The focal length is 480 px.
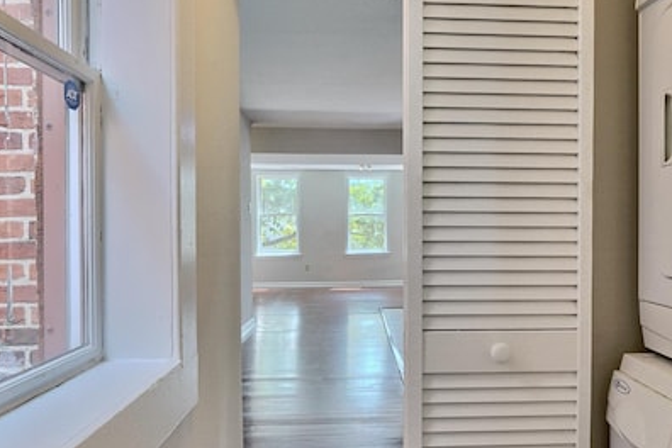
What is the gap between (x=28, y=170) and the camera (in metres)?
1.08

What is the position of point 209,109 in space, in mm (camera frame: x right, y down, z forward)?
(-382, -355, 1583)

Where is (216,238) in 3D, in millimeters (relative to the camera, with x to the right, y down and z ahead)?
(-381, 52, 1641)

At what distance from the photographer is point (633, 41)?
3.39 ft

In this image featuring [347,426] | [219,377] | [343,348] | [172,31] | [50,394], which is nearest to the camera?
[50,394]

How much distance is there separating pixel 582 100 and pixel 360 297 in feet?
23.3

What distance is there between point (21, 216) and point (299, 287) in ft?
27.7

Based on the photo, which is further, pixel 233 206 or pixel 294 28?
pixel 294 28

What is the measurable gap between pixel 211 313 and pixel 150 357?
0.36m

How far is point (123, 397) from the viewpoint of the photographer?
975 millimetres

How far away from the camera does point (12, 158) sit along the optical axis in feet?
3.43

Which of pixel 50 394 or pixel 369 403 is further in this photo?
pixel 369 403

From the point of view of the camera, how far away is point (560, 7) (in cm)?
107

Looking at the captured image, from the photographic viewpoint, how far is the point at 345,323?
580 cm

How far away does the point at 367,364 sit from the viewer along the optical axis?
3.96 m

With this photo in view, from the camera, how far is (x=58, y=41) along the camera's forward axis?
1168 millimetres

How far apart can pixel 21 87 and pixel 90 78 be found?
0.58ft

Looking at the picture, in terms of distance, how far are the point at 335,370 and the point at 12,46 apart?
326 centimetres

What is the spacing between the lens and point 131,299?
1.23 m

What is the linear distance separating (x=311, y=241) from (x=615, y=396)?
8553 mm

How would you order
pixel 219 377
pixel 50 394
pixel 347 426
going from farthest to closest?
1. pixel 347 426
2. pixel 219 377
3. pixel 50 394

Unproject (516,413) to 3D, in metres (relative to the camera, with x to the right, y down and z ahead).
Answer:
(0.43, 0.45, 1.08)

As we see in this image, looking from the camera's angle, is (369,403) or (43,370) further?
(369,403)
